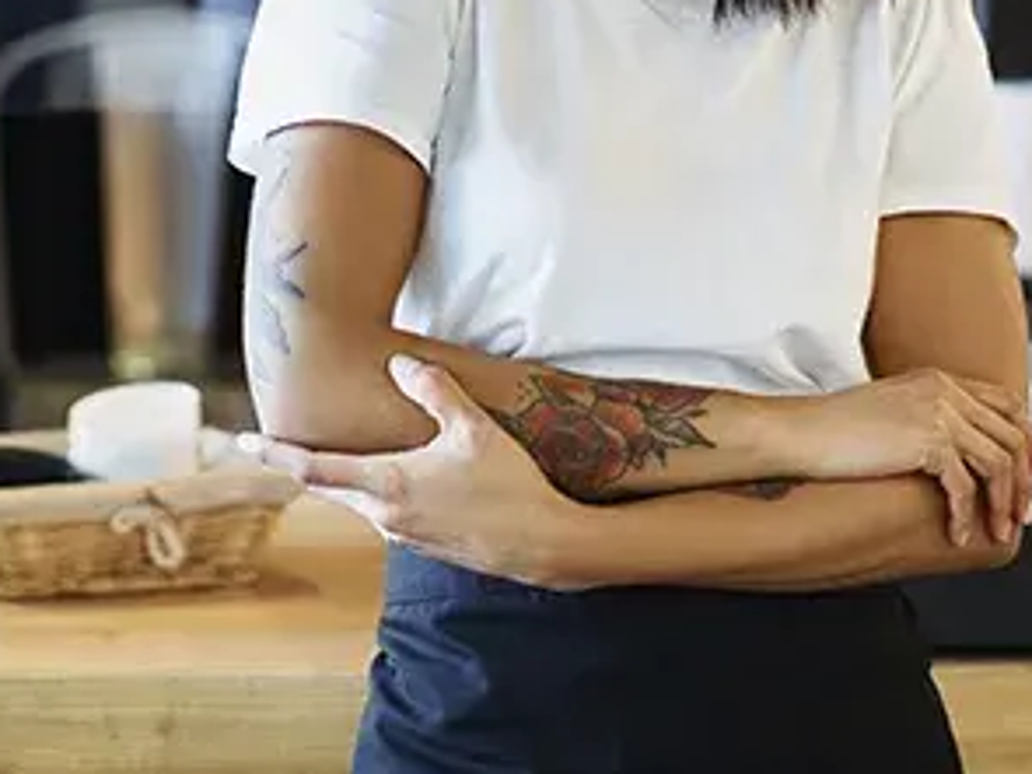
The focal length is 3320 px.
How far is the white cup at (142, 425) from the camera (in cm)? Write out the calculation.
Edges: (65, 429), (202, 429)
Actual size ≈ 9.9 cm
Apparent size = 202 - 65 = 137 px
Distance = focal length * actual size / apparent size = 3320 * 9.9 / 137 = 239.9 cm
